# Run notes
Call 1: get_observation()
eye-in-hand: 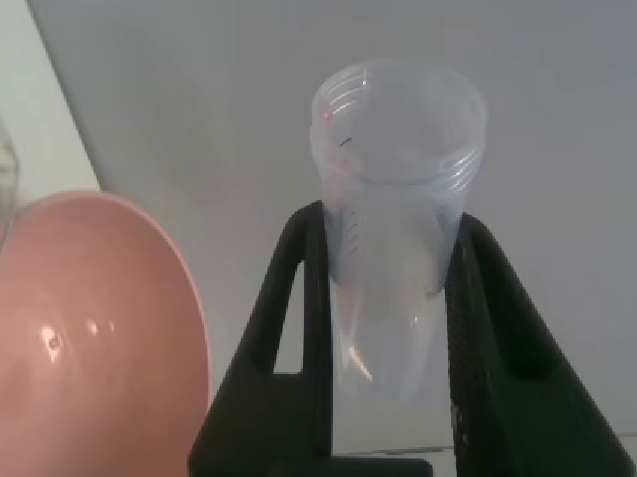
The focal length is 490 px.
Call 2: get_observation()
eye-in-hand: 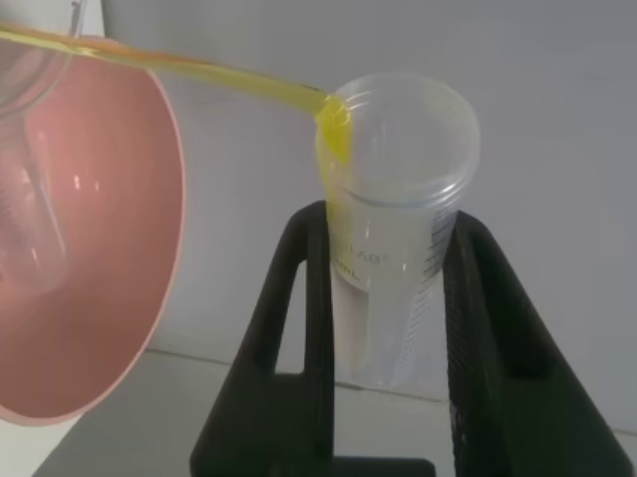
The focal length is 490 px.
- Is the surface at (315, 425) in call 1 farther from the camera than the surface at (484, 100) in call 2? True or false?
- False
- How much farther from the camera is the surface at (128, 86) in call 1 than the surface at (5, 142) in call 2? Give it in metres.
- 0.086 meters
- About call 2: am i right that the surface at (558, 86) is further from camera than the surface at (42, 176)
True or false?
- True
